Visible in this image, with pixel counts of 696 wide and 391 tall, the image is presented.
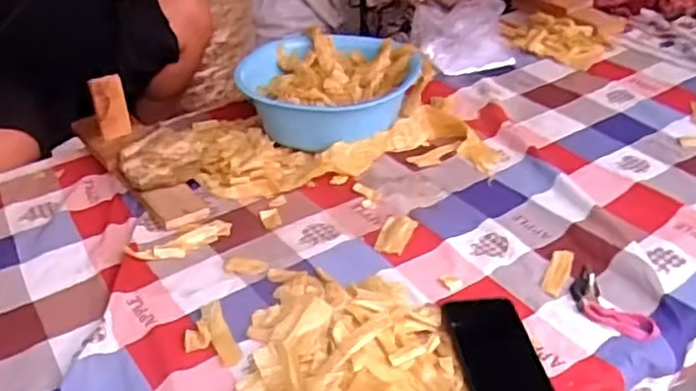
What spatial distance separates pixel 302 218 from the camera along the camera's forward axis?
2.892 feet

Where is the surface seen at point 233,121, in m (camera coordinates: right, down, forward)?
(-0.177, -0.114, 1.071)

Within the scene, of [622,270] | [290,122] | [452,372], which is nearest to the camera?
[452,372]

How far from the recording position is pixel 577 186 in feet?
2.916

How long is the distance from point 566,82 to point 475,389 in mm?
664

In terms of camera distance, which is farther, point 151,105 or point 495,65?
point 151,105

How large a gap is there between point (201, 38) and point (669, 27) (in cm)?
89.3

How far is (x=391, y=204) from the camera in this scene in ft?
2.926

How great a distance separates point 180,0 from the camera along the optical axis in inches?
52.86

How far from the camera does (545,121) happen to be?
1.039 m

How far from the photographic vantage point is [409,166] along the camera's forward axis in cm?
96.1

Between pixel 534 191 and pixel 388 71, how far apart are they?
286 millimetres

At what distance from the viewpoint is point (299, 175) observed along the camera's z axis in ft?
3.078

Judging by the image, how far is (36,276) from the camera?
2.619 ft

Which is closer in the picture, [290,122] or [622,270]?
[622,270]

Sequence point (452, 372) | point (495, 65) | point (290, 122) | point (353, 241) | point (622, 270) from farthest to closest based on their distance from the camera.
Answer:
point (495, 65), point (290, 122), point (353, 241), point (622, 270), point (452, 372)

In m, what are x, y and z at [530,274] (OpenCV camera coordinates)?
(0.203, 0.089, 0.769)

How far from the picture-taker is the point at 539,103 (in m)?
1.103

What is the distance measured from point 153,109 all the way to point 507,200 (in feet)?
3.002

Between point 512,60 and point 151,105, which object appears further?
point 151,105

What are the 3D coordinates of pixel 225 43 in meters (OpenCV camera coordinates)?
(-0.278, -0.346, 1.572)

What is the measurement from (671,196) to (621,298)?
0.212m

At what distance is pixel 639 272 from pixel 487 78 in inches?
20.28
